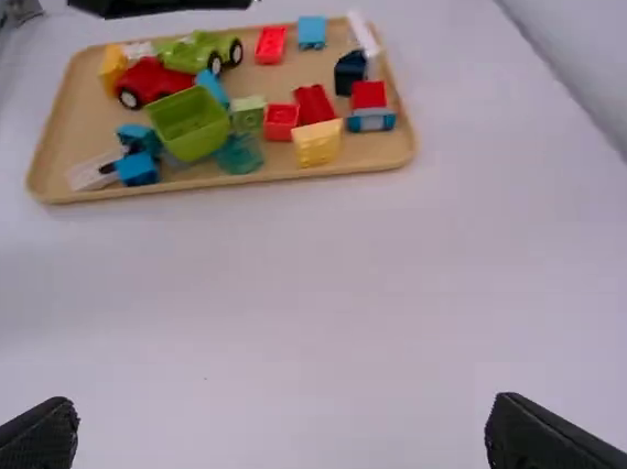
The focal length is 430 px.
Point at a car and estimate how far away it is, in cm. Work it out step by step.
Location: (198, 52)
Edge pixels: (156, 48), (243, 56)
Size in the image = √((243 − 156)² + (56 − 48)²) = 87 px
Actual size ≈ 10.0 cm
Depth = focal length × actual size ÷ size in the image = 430 × 10.0 ÷ 87 = 49.4 cm
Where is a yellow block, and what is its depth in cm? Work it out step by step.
Location: (316, 141)
Edge pixels: (296, 148), (340, 138)
Size in the image = √((340 − 296)² + (148 − 138)²) = 45 px
Actual size ≈ 4.2 cm
Depth = focal length × actual size ÷ size in the image = 430 × 4.2 ÷ 45 = 40.1 cm
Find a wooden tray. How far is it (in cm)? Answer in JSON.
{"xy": [80, 108], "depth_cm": 49.3}
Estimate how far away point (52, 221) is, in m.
0.399
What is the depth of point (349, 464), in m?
0.268
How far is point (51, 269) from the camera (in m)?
0.369
